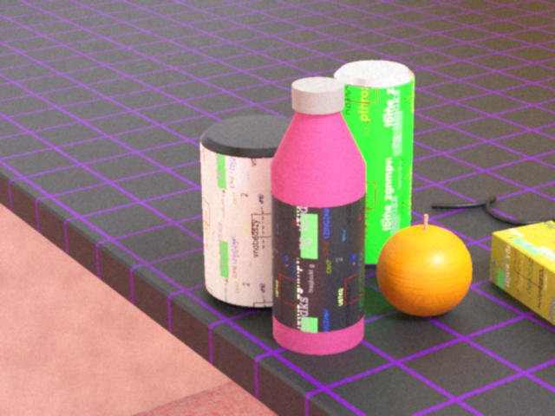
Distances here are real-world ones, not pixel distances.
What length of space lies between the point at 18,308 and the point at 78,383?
0.18m

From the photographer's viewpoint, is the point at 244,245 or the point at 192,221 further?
the point at 192,221

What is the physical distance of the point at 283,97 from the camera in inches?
49.19

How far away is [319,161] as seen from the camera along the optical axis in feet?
2.38

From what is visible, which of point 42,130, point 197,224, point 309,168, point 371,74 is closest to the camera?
point 309,168

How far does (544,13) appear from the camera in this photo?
155.3cm

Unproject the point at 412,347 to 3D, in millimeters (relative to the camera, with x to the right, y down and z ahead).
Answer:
(81, 84, 775)

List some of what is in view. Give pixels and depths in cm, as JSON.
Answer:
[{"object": "can", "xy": [381, 144], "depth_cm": 84.4}]

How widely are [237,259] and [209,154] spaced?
0.225ft

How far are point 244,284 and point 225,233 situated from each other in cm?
3.5

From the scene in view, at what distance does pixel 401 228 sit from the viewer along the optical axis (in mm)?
874

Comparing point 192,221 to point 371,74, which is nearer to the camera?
point 371,74

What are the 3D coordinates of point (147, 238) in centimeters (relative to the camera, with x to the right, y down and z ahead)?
(-9.4, 2.2, 93.3)

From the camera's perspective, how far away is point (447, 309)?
801 mm

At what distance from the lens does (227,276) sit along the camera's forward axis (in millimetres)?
817

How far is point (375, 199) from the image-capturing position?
0.86 meters

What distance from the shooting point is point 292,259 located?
0.75 m

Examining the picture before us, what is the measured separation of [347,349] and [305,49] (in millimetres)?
689
